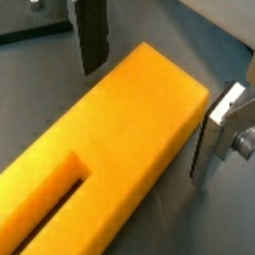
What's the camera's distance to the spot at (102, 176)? Approx. 4.7 in.
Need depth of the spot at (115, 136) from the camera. Approx. 5.1 in.
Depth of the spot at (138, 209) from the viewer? Approx. 5.2 in.
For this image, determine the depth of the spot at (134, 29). Approx. 8.2 in.
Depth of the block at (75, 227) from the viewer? Approx. 4.2 in.
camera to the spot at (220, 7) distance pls Approx. 2.8 in.
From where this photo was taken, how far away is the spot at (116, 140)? Approx. 5.1 in.
